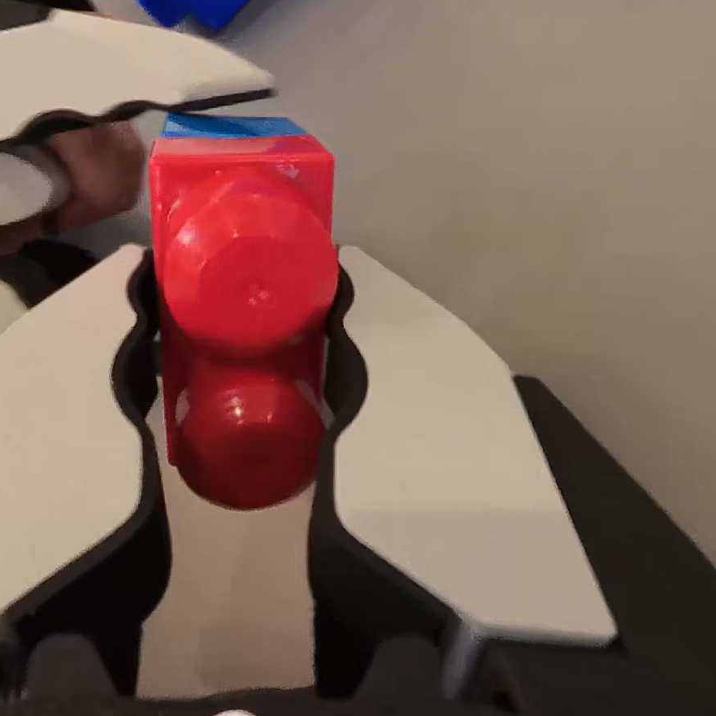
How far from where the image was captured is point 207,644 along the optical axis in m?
0.237

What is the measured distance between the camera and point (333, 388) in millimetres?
106

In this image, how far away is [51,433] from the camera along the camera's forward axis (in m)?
0.078

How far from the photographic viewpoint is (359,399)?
0.094m

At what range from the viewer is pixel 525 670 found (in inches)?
2.56

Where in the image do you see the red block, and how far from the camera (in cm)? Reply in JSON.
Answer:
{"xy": [248, 284], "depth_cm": 9.4}

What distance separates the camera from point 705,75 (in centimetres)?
21.8

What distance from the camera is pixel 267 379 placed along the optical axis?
0.349ft

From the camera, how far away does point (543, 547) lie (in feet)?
0.249
